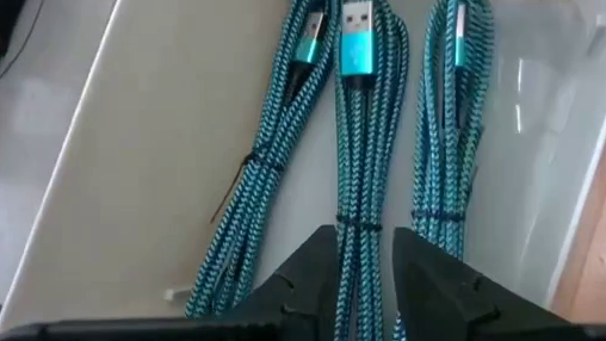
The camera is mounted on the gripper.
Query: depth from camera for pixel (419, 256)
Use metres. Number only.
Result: 0.082
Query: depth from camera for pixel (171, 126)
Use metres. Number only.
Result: 0.150
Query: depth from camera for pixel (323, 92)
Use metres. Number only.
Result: 0.169
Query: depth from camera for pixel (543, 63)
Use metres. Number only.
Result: 0.136
